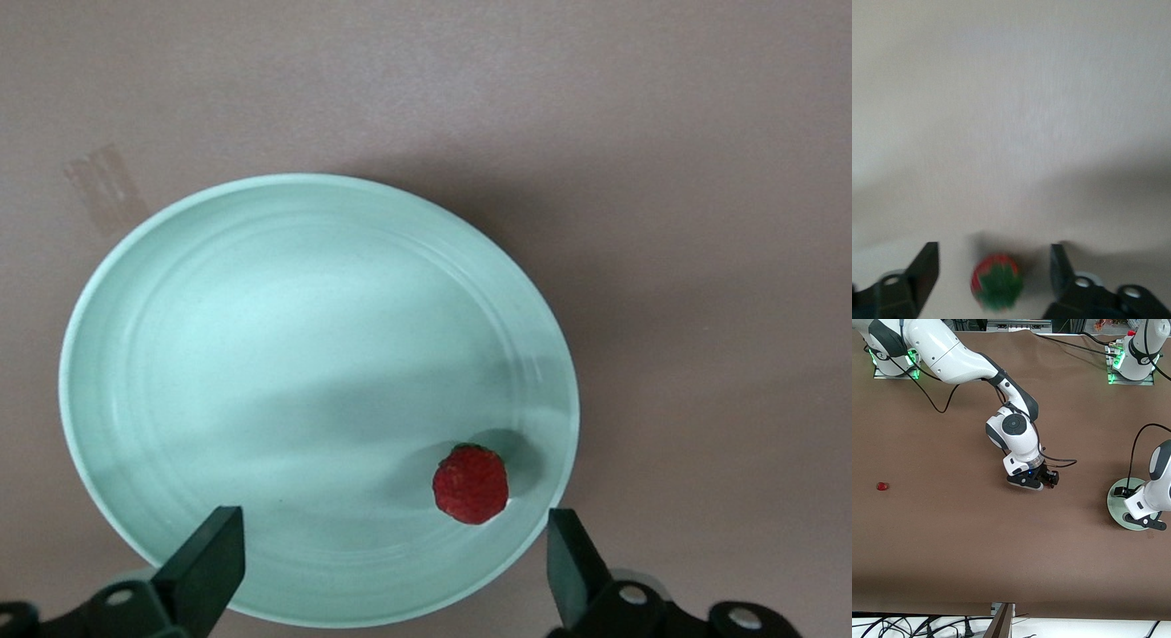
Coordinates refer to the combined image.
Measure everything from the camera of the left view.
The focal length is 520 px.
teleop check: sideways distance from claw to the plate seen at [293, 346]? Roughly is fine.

It comes to 5 cm left.

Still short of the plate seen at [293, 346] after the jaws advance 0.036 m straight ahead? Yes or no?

Yes.

